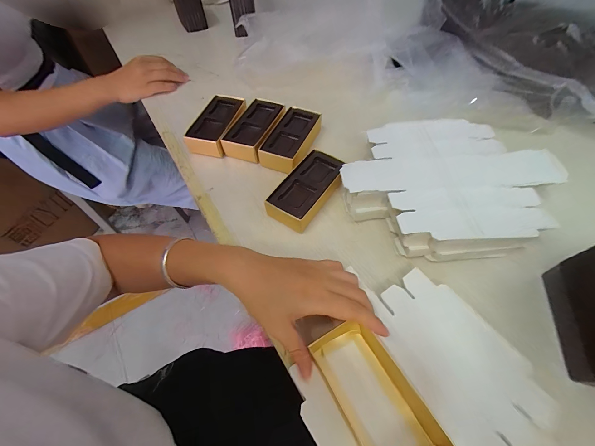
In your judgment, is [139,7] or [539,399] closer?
[539,399]

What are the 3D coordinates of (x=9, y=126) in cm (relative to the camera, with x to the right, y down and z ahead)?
(-52.2, -17.5, 47.3)

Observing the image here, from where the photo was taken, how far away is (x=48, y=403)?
205mm

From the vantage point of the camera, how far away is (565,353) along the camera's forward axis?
0.252 m

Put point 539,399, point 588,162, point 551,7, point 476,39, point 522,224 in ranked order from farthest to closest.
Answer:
point 476,39 > point 588,162 > point 551,7 > point 522,224 > point 539,399

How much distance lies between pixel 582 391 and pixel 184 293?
1.073 meters

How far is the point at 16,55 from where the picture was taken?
55.1 cm

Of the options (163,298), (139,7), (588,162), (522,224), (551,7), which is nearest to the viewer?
(522,224)

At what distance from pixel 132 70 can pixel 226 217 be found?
1.247 ft

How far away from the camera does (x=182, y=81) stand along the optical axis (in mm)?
521

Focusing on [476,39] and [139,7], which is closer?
[476,39]

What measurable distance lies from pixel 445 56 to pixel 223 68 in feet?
1.395

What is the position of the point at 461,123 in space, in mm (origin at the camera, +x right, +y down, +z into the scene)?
(228, -138, 363)

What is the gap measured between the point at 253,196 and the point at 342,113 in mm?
278

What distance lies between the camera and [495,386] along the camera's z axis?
232 millimetres

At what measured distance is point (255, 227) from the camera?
1.108ft

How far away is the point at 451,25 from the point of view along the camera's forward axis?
1.589 feet

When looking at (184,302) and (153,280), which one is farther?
(184,302)

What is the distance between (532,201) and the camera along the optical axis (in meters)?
0.296

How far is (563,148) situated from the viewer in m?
0.419

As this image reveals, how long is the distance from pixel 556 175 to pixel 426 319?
0.783 ft

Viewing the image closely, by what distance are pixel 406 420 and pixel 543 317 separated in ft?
0.613

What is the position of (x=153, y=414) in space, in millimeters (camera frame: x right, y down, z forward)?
(-168, 225, 306)
